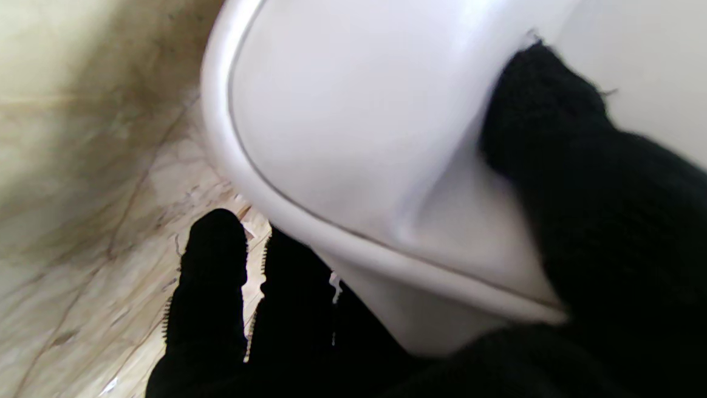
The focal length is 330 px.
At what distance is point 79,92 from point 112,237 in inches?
1.79

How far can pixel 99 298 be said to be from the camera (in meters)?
0.10

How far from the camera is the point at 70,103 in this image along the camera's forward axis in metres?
0.06

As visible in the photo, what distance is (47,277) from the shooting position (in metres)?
0.08

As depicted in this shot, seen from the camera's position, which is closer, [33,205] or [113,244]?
[33,205]

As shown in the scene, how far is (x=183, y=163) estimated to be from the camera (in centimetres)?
9.9

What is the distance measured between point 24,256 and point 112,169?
0.083 ft

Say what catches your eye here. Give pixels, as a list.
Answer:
- bag [356,127]

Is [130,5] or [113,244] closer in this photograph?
[130,5]

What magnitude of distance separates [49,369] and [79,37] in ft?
0.33

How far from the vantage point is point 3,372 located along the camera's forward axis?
3.30 inches

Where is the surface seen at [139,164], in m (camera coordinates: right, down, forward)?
(-0.055, -0.009, 0.085)

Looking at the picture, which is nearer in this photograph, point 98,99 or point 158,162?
point 98,99

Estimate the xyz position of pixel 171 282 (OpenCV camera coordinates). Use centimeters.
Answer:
(-7.5, 3.4, 13.6)

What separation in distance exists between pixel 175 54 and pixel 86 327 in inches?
3.54

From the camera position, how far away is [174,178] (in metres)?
0.10

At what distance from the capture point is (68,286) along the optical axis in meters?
0.09

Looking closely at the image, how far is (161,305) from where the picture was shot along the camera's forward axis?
14.0 cm
